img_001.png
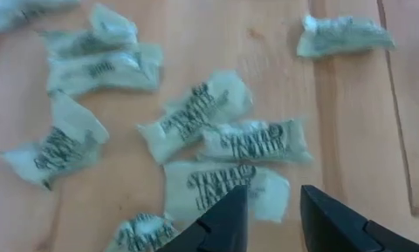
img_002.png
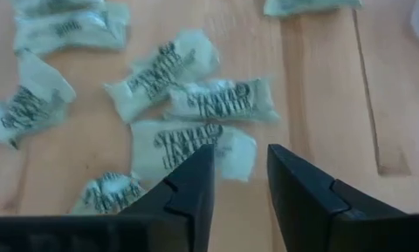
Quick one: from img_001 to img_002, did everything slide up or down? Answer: up
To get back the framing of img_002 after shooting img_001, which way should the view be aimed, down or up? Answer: down
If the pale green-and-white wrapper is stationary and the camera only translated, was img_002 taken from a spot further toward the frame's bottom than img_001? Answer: yes
